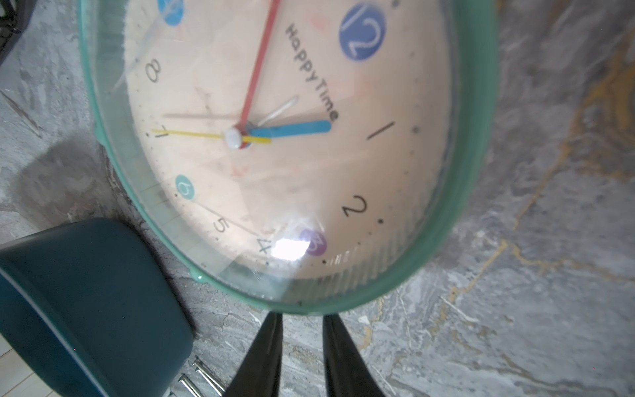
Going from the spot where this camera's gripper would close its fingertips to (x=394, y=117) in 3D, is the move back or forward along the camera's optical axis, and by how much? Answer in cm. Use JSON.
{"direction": "back", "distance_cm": 3.6}

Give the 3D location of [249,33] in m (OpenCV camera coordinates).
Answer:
(-0.017, -0.044, 0.065)

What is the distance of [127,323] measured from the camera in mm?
152

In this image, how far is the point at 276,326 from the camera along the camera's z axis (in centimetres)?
8.4

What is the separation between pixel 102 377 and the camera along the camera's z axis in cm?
13.4

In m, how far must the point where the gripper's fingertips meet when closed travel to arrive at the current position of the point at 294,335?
0.070

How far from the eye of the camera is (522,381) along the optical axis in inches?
3.97

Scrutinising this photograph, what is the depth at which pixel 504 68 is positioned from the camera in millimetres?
66

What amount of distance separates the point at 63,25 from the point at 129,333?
7.22 inches

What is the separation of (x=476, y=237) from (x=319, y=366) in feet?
0.426

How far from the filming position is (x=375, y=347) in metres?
0.128

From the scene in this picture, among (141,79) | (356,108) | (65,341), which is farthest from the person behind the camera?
(65,341)

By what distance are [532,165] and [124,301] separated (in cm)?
22.8

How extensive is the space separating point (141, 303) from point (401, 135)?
19.9 centimetres

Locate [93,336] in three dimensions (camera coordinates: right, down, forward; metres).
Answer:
(-0.130, 0.079, 0.134)

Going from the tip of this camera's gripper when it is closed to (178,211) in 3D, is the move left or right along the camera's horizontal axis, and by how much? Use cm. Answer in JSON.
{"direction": "left", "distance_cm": 6.0}

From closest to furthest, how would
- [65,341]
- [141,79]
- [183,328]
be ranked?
[141,79] < [65,341] < [183,328]

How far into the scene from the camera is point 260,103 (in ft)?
0.236

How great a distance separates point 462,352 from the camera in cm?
10.7

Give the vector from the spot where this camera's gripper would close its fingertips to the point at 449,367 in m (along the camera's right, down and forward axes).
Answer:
(0.072, 0.030, 0.018)

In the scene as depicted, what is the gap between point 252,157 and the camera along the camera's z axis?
81mm

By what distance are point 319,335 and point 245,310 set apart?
0.058 meters

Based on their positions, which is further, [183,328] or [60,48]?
[183,328]

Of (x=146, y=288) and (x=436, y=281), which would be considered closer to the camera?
(x=436, y=281)

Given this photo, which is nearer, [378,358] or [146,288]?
[378,358]

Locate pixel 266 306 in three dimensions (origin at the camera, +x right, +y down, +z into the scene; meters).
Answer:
(-0.016, 0.040, 0.087)

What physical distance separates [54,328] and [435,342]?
201 millimetres
